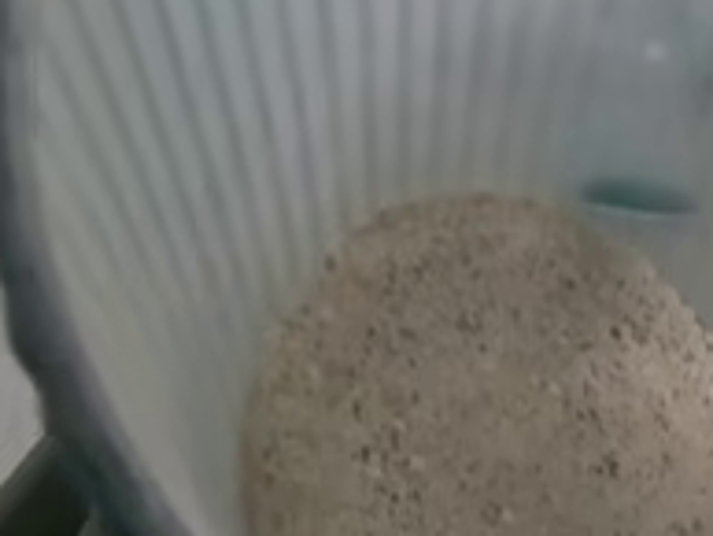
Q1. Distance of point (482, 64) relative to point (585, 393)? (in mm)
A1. Roughly 43 mm.

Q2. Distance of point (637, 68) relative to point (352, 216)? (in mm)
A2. Roughly 40 mm.

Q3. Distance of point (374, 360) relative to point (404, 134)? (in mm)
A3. Roughly 28 mm.

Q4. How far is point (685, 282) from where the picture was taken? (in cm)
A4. Roughly 15.8 cm.

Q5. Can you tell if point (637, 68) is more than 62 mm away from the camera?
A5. Yes.

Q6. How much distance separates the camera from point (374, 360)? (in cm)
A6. Roughly 15.3 cm.

